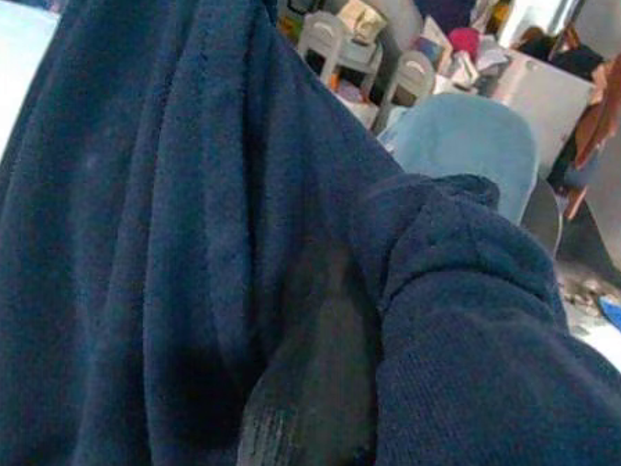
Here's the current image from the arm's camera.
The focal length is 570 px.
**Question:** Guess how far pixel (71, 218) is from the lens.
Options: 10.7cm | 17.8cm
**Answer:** 10.7cm

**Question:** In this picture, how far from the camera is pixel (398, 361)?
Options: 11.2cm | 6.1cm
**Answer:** 6.1cm

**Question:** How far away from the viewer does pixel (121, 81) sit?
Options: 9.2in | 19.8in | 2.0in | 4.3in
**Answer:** 4.3in

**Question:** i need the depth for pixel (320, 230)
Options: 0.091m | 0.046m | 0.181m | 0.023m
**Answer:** 0.091m

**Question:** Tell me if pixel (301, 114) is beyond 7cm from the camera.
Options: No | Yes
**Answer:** Yes

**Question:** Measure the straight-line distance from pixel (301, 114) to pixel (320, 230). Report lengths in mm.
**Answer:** 24mm

